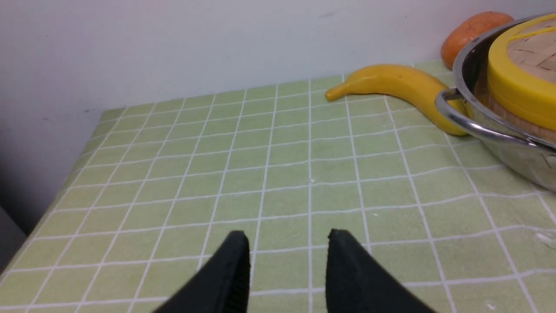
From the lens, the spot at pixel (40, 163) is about 68 centimetres away.
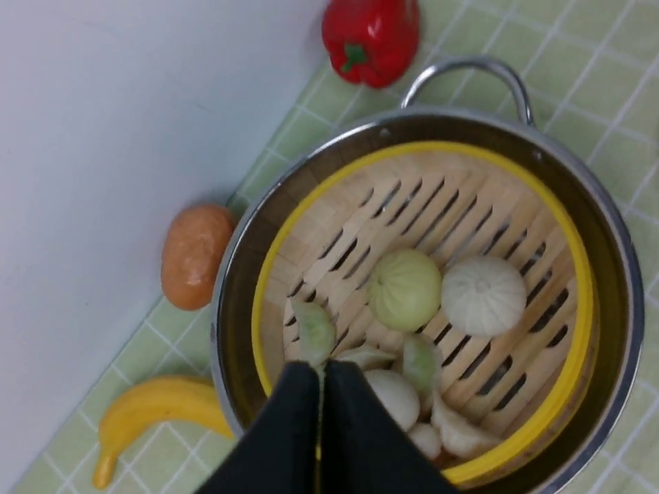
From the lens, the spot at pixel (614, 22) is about 48 centimetres away.
